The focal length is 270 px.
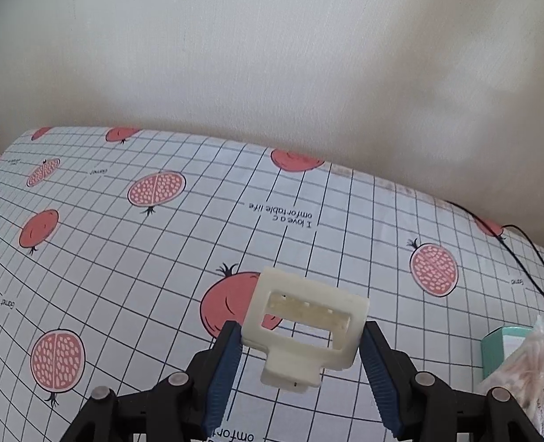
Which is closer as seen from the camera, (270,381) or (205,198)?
(270,381)

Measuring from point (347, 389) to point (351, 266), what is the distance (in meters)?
0.11

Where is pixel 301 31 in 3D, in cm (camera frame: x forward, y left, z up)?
(29.3, -3.1, 25.2)

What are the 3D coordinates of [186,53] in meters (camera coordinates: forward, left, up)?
(0.354, 0.137, 0.264)

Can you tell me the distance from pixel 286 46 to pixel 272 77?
0.168ft

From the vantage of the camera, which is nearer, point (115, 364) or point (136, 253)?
point (115, 364)

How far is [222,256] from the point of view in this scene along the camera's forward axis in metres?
0.24

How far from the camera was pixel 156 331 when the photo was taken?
0.620 ft

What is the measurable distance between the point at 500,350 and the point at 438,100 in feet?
1.02

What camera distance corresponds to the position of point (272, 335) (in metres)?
0.10

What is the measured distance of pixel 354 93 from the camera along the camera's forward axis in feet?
1.09

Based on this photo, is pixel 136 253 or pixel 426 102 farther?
pixel 426 102

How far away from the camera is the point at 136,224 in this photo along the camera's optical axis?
0.26 metres

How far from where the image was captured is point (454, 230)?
28.5cm

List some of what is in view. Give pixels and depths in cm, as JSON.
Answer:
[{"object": "desk", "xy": [123, 264], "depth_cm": 22.8}]

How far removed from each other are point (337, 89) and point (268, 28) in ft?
0.42

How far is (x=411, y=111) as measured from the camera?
320 mm

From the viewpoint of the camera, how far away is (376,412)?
15.2 cm
